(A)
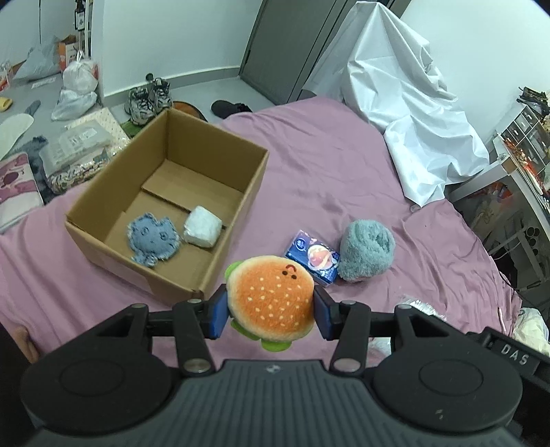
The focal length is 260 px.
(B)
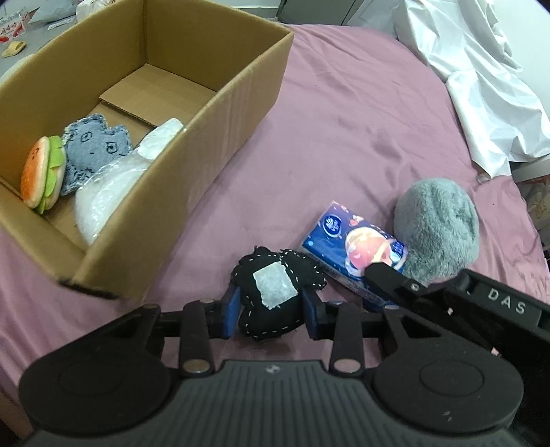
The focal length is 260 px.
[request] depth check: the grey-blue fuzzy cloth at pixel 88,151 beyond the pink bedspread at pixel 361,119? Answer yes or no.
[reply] no
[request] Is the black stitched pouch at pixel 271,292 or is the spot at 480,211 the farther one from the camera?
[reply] the spot at 480,211
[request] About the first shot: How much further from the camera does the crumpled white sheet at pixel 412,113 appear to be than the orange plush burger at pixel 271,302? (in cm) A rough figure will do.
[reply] 52 cm
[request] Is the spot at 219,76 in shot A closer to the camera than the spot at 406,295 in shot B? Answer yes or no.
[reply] no
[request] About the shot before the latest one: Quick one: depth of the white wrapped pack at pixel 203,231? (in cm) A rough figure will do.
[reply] 28 cm
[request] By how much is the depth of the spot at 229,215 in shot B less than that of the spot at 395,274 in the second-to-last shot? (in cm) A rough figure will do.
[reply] 18 cm
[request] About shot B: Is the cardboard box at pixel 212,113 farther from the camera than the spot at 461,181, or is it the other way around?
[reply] the spot at 461,181
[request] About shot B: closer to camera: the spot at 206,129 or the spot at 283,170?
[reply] the spot at 206,129
